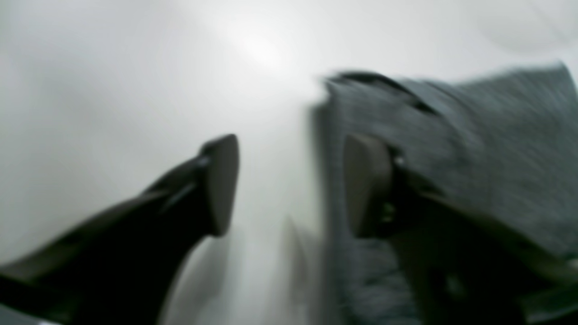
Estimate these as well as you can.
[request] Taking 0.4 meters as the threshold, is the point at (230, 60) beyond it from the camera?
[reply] No
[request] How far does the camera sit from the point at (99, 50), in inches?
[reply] 6.9 inches
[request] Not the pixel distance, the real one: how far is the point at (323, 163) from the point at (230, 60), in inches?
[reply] 4.3 inches
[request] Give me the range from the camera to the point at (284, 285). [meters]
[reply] 0.172 meters
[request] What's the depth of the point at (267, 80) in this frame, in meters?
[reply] 0.195 meters
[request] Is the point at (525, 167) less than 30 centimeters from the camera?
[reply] Yes
